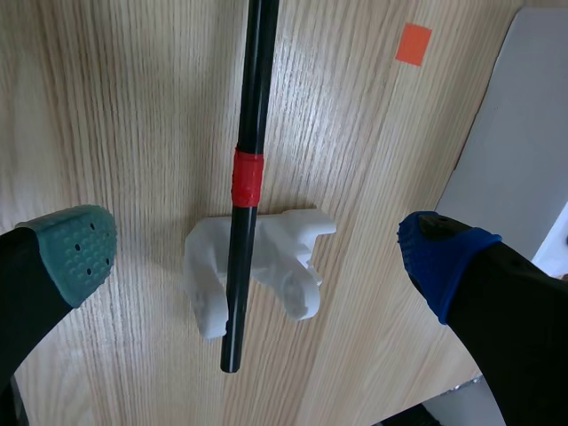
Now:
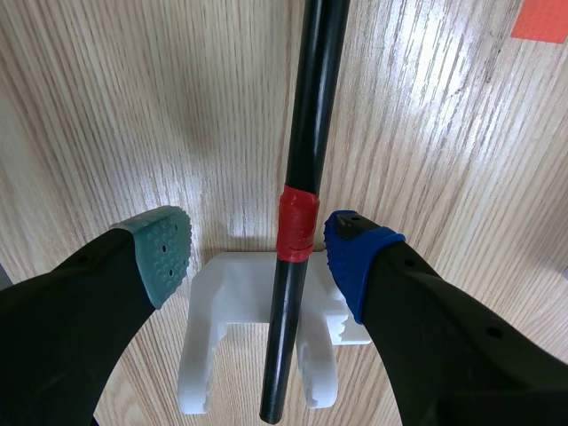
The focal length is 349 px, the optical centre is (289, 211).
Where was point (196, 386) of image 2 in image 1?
[220, 310]
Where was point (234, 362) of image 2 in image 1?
[198, 338]
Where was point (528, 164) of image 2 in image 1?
[407, 142]
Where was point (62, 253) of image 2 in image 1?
hidden
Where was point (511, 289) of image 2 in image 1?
hidden
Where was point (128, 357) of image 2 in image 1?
[93, 349]
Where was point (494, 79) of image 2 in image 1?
[388, 84]
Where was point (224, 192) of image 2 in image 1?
[212, 163]
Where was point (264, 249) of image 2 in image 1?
hidden
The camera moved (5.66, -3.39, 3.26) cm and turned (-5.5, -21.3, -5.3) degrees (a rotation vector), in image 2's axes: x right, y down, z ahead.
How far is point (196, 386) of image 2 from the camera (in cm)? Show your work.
Match in image 1: (220, 310)
Lens distortion: small
Without the rotation = (220, 310) rotated by (5.5, 21.3, 5.3) degrees = (344, 273)
Shift in x = 344 − 196 = 148 px
Pixels from centre = 344 − 289 = 55 px
Depth = (focal length × move right − pixels from centre × move ahead) ÷ shift = (349 × 5.66 − 55 × 3.26) ÷ 148 = (1975.34 − 179.3) ÷ 148 = 1796.04 ÷ 148 = 12.1 cm
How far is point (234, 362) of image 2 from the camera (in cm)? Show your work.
Match in image 1: (198, 338)
Lens distortion: small
Without the rotation = (198, 338) rotated by (5.5, 21.3, 5.3) degrees = (321, 295)
Shift in x = 321 − 234 = 87 px
Pixels from centre = 321 − 289 = 32 px
Depth = (focal length × move right − pixels from centre × move ahead) ÷ shift = (349 × 5.66 − 32 × 3.26) ÷ 87 = (1975.34 − 104.32) ÷ 87 = 1871.02 ÷ 87 = 21.5 cm
